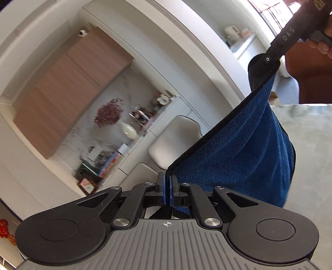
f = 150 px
| pixel x=87, y=173 to pixel x=55, y=76 depth separation | 0.27m |
| pixel x=190, y=49 distance from lens | 1.21m |
| camera range to pixel x=135, y=47 | 1.15m |
| distance from pixel x=128, y=78 to pixel x=104, y=253 | 1.61m |
| measured distance pixel x=135, y=47 to pixel x=166, y=138 | 0.82m |
| closer to viewer pixel x=128, y=78 vs pixel x=166, y=138 | pixel x=166, y=138 |
| distance from pixel x=87, y=173 to pixel x=55, y=76 | 0.94m |
